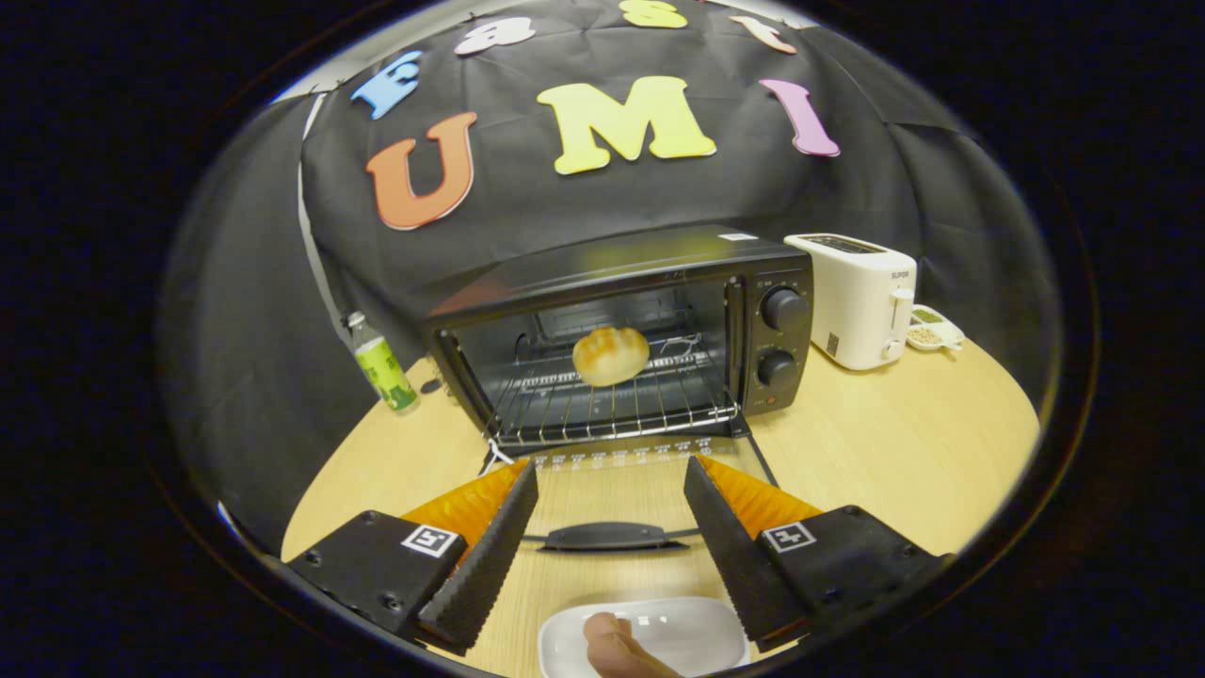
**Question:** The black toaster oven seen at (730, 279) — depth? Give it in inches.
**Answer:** ~8.1 inches

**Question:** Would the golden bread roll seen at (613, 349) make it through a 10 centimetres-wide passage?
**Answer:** yes

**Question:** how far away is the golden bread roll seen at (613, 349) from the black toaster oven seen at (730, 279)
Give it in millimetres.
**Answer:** ~120 millimetres

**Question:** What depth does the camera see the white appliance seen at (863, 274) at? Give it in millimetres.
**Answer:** ~237 millimetres

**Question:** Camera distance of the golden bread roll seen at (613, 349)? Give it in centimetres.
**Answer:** ~26.8 centimetres

